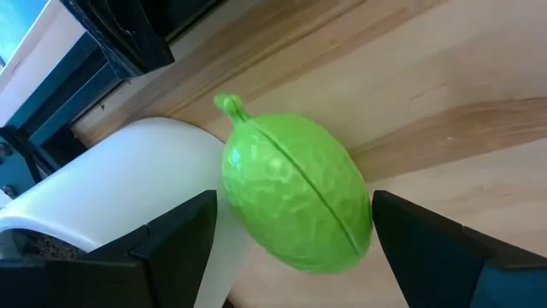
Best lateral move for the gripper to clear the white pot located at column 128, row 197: right.
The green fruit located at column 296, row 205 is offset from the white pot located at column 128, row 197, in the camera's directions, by 6.0 cm to the right, 0.1 cm down and 1.0 cm back.
